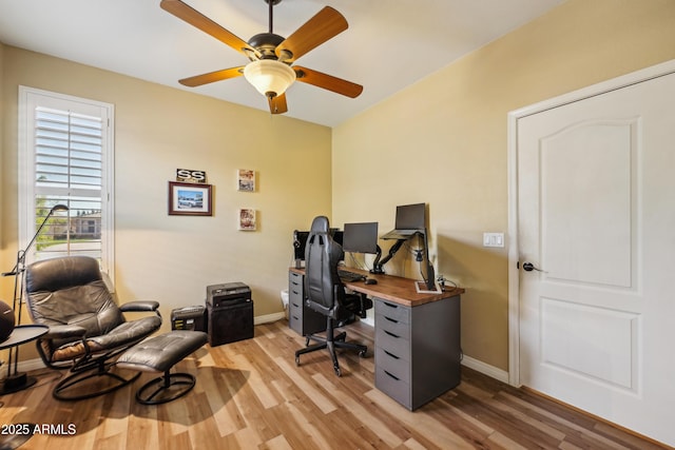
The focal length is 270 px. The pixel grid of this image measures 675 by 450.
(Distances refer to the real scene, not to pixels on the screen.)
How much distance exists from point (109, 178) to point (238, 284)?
5.63 feet

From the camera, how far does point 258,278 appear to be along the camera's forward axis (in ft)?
11.8

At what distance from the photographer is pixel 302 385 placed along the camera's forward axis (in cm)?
219

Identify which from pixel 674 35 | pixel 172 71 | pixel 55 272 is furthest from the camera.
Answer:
pixel 172 71

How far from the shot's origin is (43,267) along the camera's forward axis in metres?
2.25

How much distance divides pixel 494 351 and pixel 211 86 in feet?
12.7

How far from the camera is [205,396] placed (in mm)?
2031

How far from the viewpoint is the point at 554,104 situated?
1941 millimetres

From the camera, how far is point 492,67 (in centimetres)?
229

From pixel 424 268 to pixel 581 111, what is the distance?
67.9 inches

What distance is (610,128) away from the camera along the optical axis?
5.67 ft

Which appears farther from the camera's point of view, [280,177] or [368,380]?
[280,177]

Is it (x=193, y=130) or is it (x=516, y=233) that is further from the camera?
(x=193, y=130)

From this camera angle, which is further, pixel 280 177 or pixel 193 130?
pixel 280 177

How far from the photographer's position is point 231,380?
2250mm

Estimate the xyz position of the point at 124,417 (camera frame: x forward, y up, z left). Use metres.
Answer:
(1.79, -1.29, 1.42)

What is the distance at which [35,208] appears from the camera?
2428mm

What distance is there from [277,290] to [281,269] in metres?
0.29

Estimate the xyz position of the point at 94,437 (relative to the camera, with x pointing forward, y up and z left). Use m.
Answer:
(1.62, -1.28, 1.46)

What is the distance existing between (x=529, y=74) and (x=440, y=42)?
2.47 ft

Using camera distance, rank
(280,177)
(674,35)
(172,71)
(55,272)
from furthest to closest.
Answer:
(280,177)
(172,71)
(55,272)
(674,35)

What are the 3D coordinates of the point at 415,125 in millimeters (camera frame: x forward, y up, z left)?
(2955, 1088, -851)

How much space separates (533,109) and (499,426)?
2241 mm
